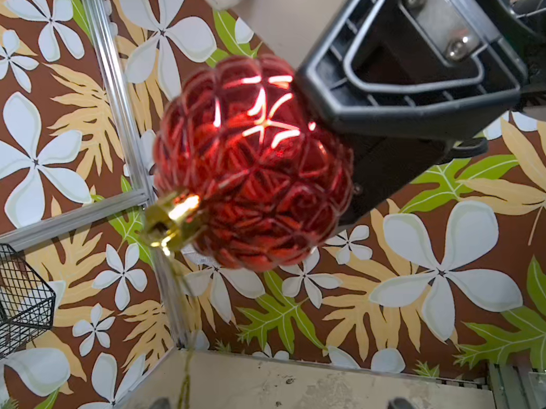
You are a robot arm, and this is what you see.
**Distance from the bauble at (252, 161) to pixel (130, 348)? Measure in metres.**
0.875 m

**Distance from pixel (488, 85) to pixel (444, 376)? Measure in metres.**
0.745 m

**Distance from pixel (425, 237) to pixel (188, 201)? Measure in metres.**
0.632 m

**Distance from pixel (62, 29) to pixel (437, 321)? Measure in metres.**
0.920 m

